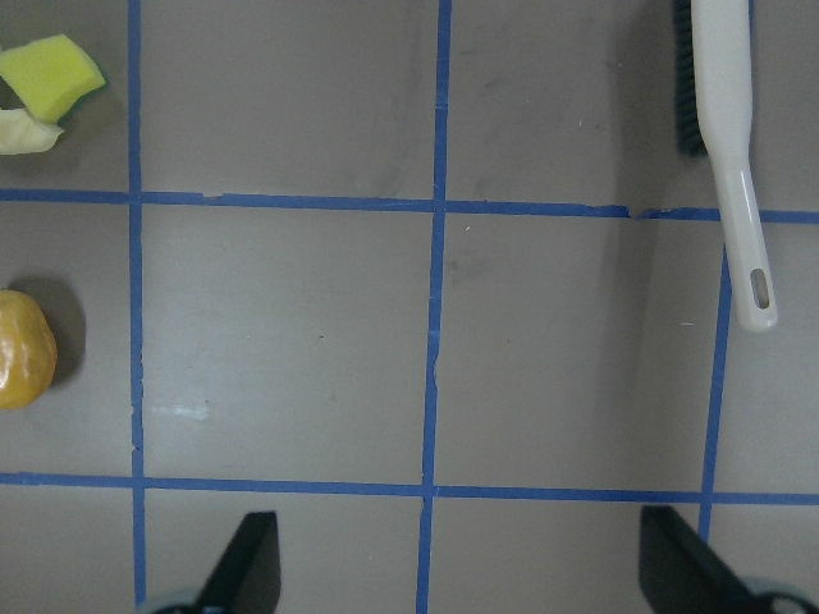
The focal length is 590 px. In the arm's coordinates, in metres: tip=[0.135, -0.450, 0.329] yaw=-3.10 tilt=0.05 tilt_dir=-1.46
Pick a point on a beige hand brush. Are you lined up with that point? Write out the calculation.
Beige hand brush: at (736, 142)
Where the gripper would land: (429, 359)
Error right in the picture ≈ 0.218 m
Error up in the picture ≈ 0.161 m
Picture right, in the arm's axes = (cos(yaw), sin(yaw)) = (cos(-3.10), sin(-3.10)) = (-0.999, -0.042)
Picture up, in the arm's axes = (-sin(yaw), cos(yaw)) = (0.042, -0.999)
Move = error right × picture right + error up × picture up = 0.218 × (-0.999, -0.042) + 0.161 × (0.042, -0.999) = (-0.211, -0.170) m
Goal = tip + move = (0.135, -0.450) + (-0.211, -0.170) = (-0.076, -0.620) m
Distance to move = √((-0.211)² + (-0.170)²) = 0.271 m
Lined up (within 0.02 m)? 0.271 ≥ 0.02, so no
